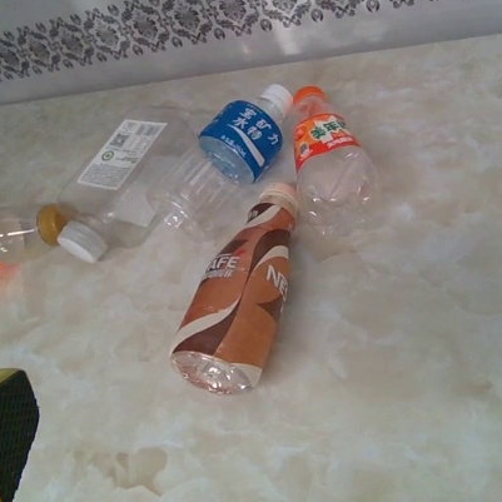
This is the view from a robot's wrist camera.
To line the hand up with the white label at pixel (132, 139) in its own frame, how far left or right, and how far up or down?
13.5 cm to the left; 7.5 cm down
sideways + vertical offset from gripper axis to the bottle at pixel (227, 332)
2.7 cm to the left; 12.1 cm down
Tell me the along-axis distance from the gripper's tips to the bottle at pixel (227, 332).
Approximately 16.2 cm
